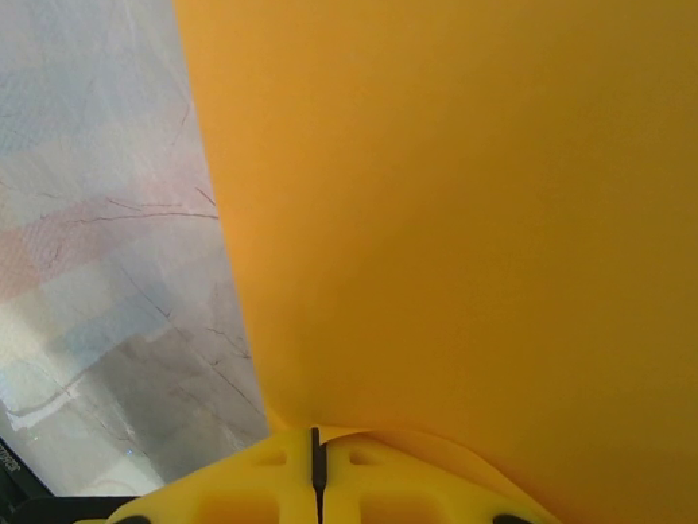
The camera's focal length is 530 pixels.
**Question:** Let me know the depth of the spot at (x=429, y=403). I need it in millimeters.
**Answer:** 73 mm

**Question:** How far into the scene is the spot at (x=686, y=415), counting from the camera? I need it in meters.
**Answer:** 0.052 m

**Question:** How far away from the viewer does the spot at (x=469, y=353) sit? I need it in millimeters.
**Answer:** 65 mm

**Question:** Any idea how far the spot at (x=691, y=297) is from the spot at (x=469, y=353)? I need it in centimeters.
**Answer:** 2.4 cm

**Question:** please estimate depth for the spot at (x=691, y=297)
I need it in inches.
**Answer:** 1.9 in

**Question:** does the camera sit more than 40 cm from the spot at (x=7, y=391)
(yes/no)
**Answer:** No

